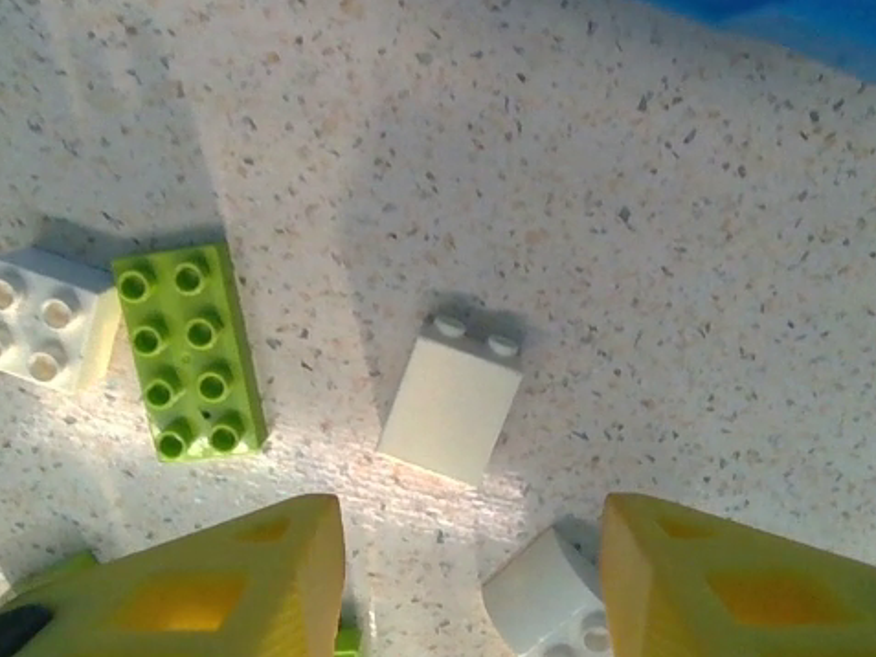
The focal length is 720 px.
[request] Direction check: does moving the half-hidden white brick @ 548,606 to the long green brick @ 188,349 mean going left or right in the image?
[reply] left
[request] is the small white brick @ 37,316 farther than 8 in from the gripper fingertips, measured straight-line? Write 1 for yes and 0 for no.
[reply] 0
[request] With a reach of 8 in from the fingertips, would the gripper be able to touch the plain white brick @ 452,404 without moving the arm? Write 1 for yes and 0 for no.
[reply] 1
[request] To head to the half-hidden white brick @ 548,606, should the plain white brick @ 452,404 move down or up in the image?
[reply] down
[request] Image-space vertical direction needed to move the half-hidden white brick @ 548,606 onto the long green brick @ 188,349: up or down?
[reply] up
